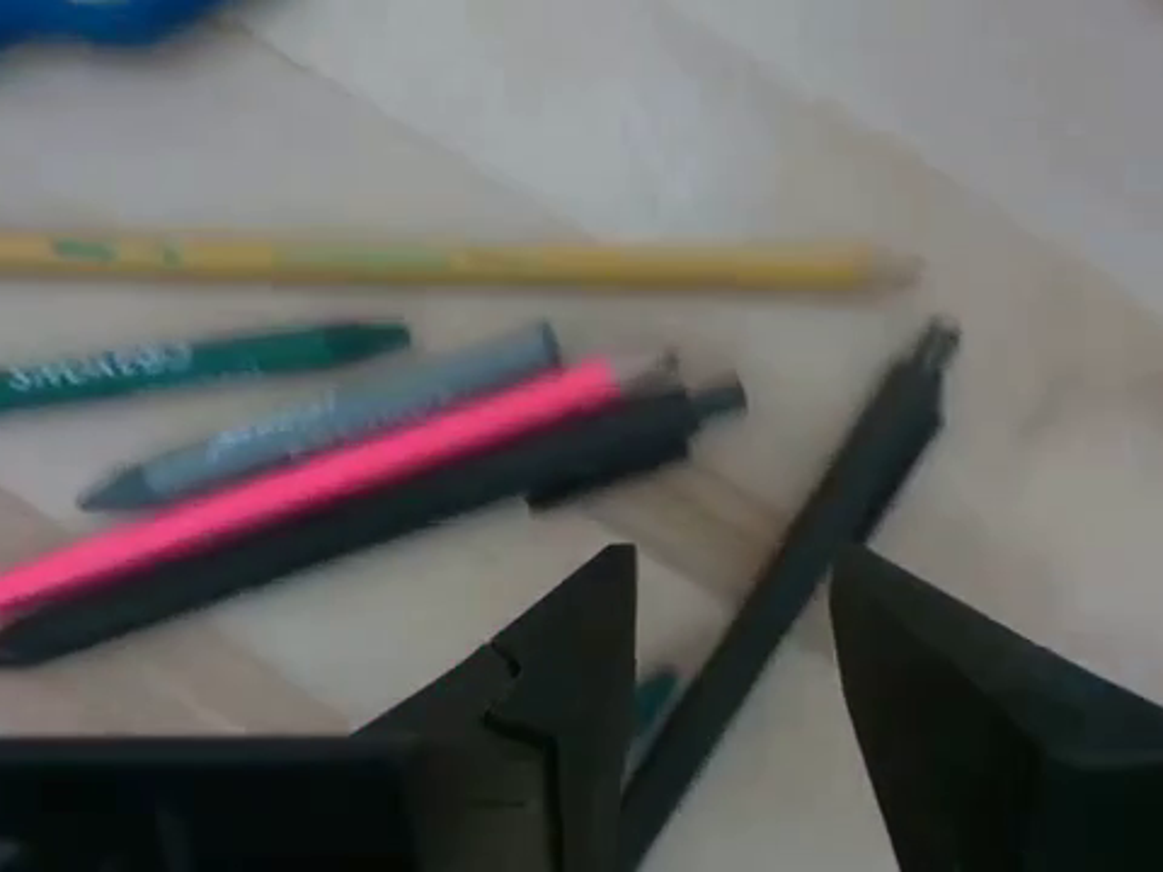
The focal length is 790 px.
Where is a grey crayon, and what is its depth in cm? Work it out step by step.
Position in the image: (333, 417)
Edges: (79, 501), (555, 341)
Span in the image = √((555 - 79)² + (501 - 341)²) = 502 px
Real span ≈ 9.2 cm
Depth = focal length · real span / span in the image = 790 · 9.2 / 502 = 14.5 cm
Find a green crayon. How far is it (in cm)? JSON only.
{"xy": [151, 364], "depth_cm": 13.8}
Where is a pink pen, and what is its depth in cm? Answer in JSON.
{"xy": [272, 507], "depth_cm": 13.7}
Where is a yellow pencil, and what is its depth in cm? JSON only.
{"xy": [391, 257], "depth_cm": 14.0}
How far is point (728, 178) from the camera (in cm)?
14.2
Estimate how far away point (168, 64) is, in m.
0.141
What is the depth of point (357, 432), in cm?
14.0
